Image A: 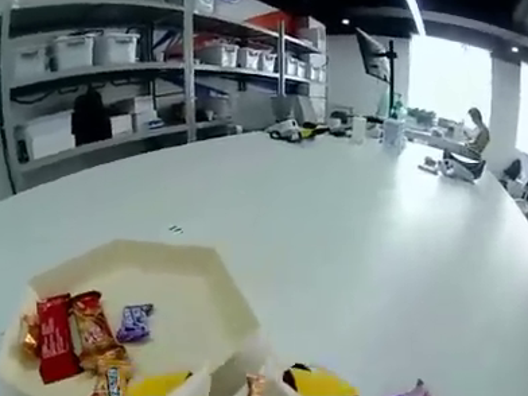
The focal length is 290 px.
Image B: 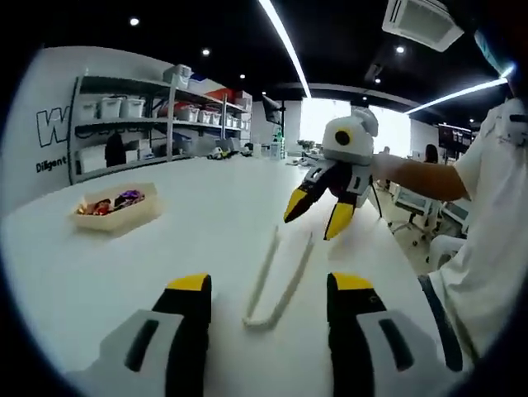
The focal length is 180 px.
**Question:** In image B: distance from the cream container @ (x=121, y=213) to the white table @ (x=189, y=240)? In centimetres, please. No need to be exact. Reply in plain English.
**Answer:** Straight line: 12cm.

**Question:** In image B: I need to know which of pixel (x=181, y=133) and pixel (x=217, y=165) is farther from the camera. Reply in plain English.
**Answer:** Pixel (x=181, y=133), I'd say.

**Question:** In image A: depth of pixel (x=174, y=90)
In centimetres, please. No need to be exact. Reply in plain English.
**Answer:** 272cm.

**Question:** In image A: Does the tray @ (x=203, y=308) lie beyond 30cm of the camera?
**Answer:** No.

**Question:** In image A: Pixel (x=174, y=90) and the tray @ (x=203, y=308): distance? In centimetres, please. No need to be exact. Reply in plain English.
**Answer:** My estimate is 292cm.

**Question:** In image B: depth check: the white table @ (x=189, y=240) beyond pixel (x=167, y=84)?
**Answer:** No.

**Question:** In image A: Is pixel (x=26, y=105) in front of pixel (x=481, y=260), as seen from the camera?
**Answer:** No.

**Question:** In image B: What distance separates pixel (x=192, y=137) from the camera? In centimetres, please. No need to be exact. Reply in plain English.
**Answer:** About 329cm.

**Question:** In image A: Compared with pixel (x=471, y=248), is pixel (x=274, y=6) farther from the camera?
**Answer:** Yes.

